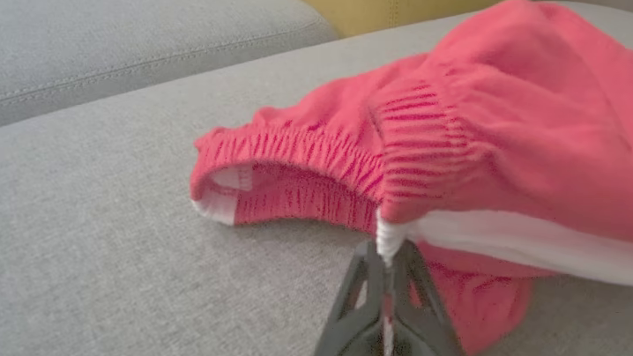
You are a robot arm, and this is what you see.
From the camera's viewpoint, the farther of the surface at (161, 188) and the surface at (211, 114) is the surface at (211, 114).
The surface at (387, 25) appears at a camera distance of sixty centimetres.
Comparing how far the surface at (100, 188) and the surface at (288, 175) are from the camera, the farther is the surface at (100, 188).
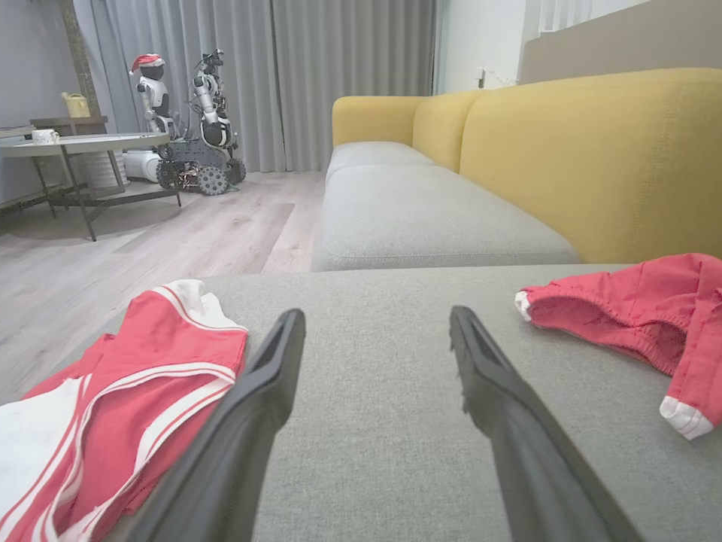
From the camera's viewpoint, the farther of the round table located at (82, 142) and the surface at (480, 139) is the round table located at (82, 142).
The surface at (212, 23) appears at a camera distance of three hundred twenty-nine centimetres.
Comparing how far the surface at (150, 381) and the surface at (707, 111) are from the camera, the farther is the surface at (707, 111).
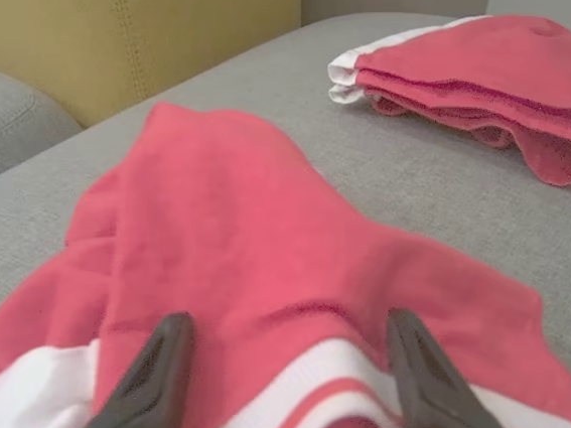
From the camera's viewpoint, the farther of the surface at (336, 142) and the surface at (178, 354) is the surface at (336, 142).
The surface at (315, 70) appears at a camera distance of forty-one centimetres.
Comparing how far the surface at (212, 353) and the surface at (519, 247) are from the camera, the farther is the surface at (519, 247).
